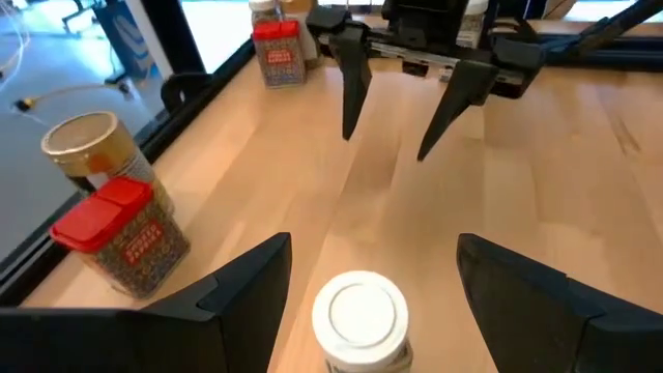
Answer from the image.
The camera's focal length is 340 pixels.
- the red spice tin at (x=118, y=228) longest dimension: 9 centimetres
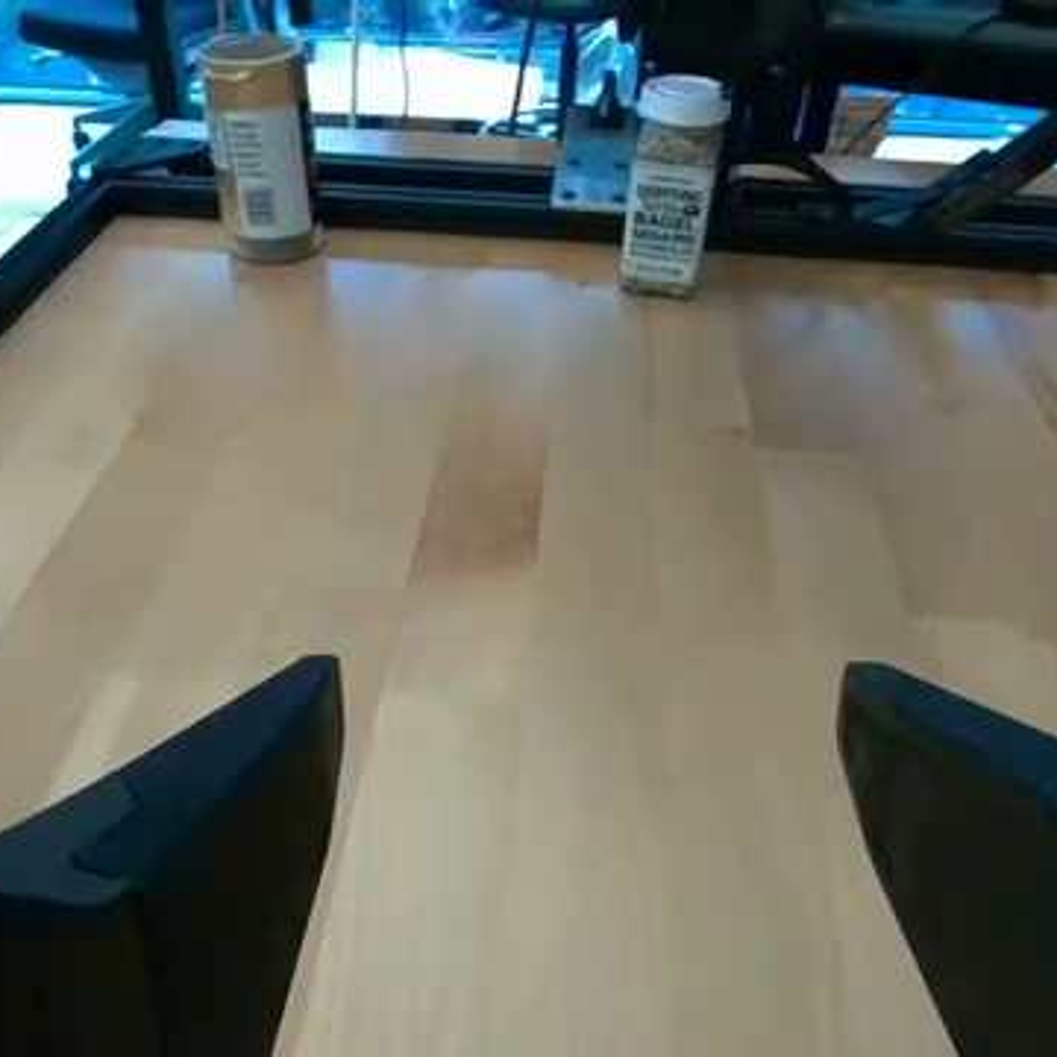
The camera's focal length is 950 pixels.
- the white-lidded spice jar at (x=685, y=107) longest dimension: 11 centimetres
